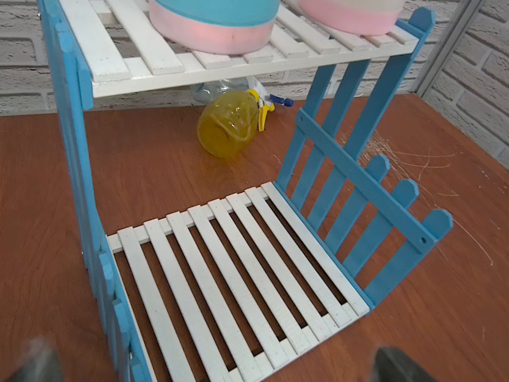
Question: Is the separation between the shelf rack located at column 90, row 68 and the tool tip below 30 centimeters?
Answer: yes

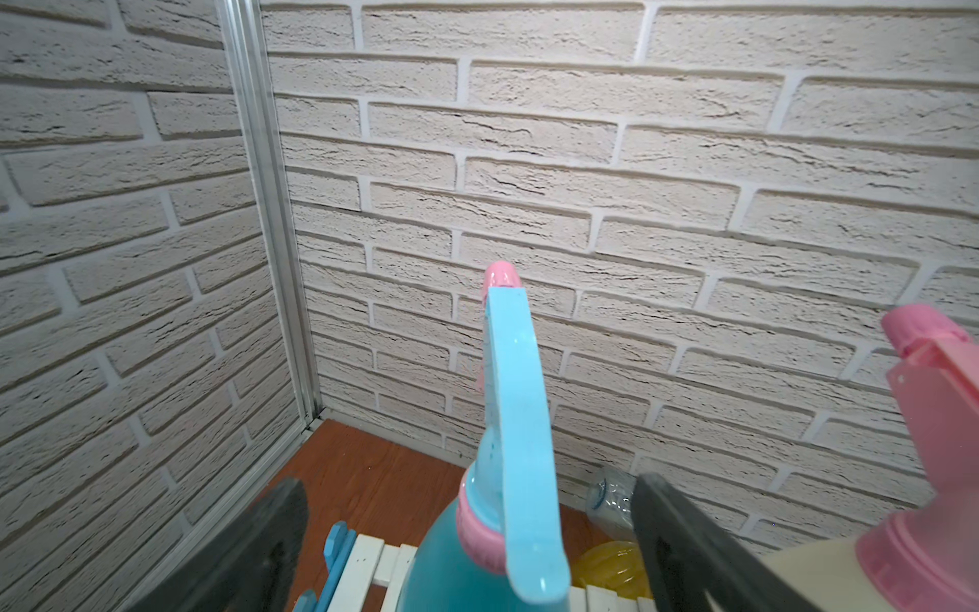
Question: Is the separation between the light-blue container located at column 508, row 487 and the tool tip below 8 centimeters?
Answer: yes

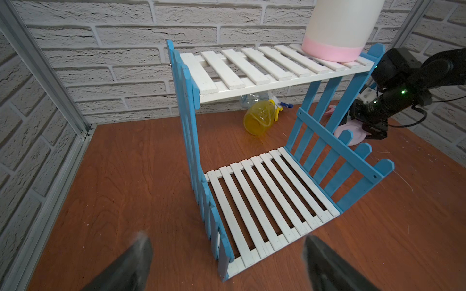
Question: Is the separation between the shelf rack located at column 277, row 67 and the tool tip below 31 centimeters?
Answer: yes

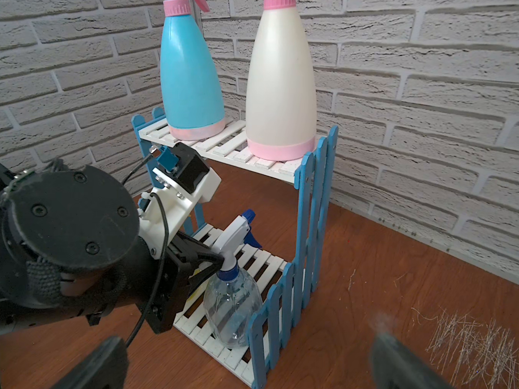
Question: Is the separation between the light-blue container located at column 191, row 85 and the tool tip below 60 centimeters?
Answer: yes

